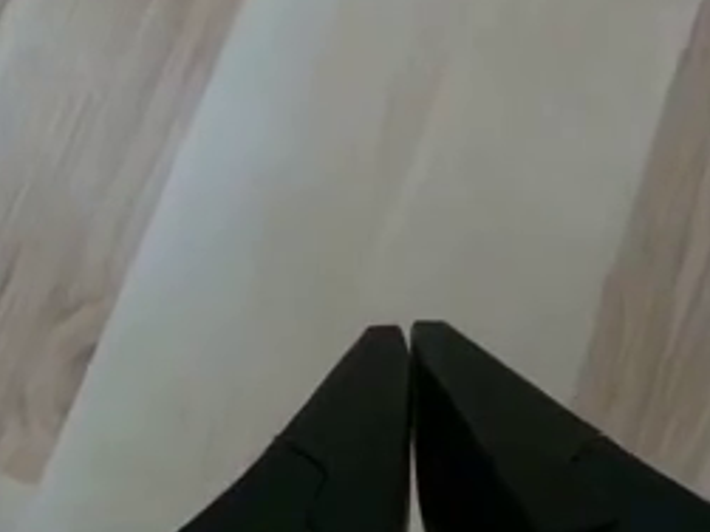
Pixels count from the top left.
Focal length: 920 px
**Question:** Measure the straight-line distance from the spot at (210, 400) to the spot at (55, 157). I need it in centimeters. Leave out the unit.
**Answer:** 5.7

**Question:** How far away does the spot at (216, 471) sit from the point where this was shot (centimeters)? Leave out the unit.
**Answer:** 18.2

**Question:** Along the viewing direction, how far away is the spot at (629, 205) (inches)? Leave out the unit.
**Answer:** 7.4

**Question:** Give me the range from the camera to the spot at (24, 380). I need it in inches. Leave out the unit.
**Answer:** 7.1

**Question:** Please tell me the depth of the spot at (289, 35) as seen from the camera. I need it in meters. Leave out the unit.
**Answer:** 0.183

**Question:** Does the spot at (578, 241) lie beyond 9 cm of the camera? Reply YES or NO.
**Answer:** YES

